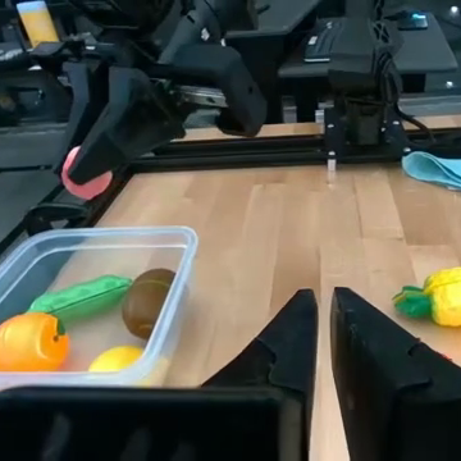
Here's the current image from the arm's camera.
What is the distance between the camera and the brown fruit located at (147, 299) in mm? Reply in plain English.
Roughly 339 mm.
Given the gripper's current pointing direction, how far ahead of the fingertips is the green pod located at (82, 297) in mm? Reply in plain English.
Looks like 234 mm.
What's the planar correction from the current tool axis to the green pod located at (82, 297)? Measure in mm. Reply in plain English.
To center the green pod located at (82, 297) on the tool axis, the gripper moves 196 mm to the left and 126 mm down.
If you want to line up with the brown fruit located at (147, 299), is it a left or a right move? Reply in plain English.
That's left.
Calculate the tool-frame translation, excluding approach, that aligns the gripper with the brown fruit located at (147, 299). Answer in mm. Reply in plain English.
The gripper should go 125 mm to the left and 110 mm down.
